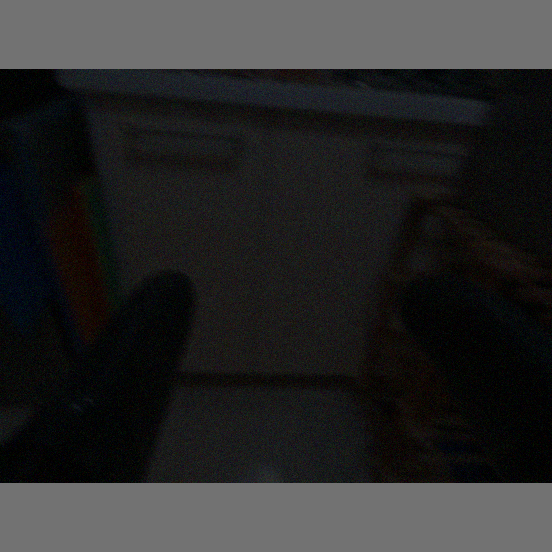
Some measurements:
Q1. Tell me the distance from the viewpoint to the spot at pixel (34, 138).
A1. 56.3 cm

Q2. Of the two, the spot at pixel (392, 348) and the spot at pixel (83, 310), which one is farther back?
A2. The spot at pixel (392, 348)

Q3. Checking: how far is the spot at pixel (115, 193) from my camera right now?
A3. 65.3 cm

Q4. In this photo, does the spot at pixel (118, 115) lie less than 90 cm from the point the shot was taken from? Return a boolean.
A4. True

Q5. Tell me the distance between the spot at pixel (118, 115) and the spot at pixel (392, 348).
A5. 76.2 cm

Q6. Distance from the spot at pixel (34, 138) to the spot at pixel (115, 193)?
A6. 14.3 cm

